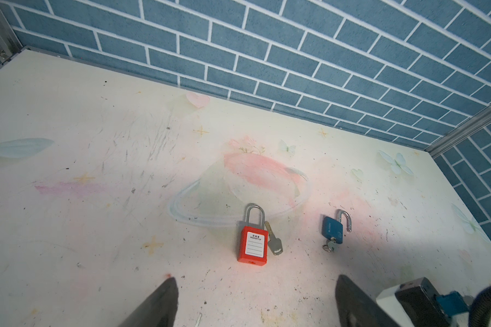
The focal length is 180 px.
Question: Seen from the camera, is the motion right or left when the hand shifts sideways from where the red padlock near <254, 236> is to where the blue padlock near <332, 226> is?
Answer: right

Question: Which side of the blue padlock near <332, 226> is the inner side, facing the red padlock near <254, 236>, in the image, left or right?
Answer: left

